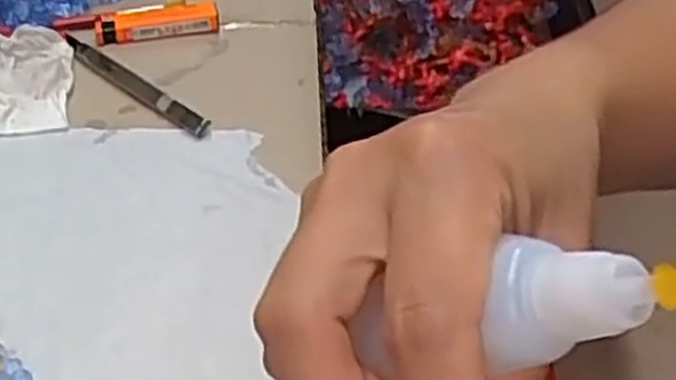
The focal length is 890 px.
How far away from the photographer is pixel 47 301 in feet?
1.296

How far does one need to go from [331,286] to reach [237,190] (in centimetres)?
28.7

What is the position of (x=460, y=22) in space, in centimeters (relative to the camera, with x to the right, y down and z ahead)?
(11.5, -16.1, 89.5)

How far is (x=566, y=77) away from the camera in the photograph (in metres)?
0.252

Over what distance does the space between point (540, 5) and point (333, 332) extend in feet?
2.785

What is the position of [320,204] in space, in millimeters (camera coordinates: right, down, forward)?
(-4, 3, 196)

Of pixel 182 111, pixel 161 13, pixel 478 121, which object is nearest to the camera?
pixel 478 121

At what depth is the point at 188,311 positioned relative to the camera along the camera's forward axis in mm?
399

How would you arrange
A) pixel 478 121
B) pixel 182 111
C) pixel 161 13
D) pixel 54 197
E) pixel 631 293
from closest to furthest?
1. pixel 631 293
2. pixel 478 121
3. pixel 54 197
4. pixel 182 111
5. pixel 161 13

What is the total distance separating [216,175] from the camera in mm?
467

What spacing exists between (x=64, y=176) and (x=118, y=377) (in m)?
0.138

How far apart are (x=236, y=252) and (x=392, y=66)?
0.508m

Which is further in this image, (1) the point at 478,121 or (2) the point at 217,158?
(2) the point at 217,158

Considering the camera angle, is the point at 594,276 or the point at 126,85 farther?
the point at 126,85

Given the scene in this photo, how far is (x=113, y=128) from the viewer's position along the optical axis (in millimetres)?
501

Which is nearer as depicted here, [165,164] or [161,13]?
[165,164]

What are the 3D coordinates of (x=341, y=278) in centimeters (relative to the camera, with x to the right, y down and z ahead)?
(0.0, 1.8, 18.1)

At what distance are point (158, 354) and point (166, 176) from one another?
117mm

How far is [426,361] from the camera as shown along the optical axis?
0.560ft

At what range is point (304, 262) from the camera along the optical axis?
0.184 m

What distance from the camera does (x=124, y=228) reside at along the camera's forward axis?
17.08 inches

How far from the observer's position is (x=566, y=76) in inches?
9.94

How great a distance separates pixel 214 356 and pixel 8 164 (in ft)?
0.577
